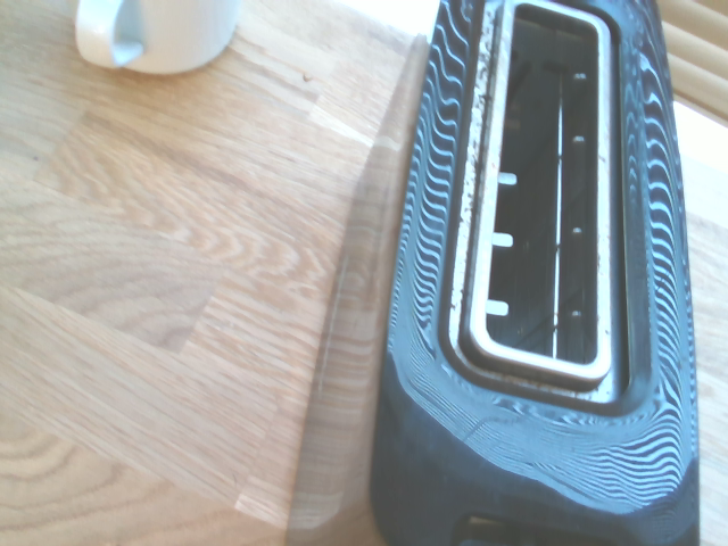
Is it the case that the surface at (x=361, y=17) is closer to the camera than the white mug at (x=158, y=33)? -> No.
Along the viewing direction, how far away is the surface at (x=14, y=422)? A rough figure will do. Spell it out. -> Twenty-seven centimetres.
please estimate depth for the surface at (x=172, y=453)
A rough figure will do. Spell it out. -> Twenty-eight centimetres.
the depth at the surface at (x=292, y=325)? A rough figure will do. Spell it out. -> Thirty-one centimetres.
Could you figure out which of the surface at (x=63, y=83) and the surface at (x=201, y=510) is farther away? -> The surface at (x=63, y=83).
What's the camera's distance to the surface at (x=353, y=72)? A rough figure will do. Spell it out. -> Thirty-eight centimetres.
